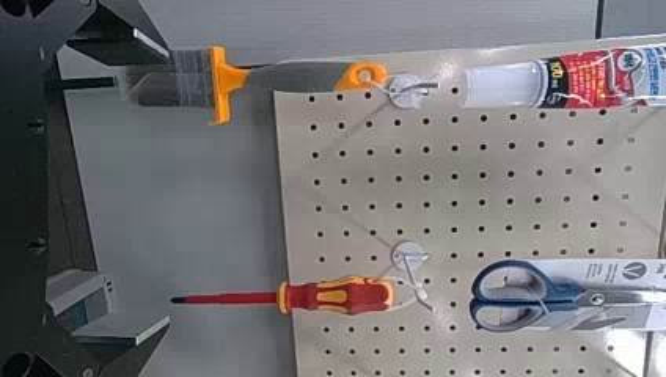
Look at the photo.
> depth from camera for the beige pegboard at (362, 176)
Approximately 36 cm.
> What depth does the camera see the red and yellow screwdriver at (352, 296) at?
Approximately 29 cm.
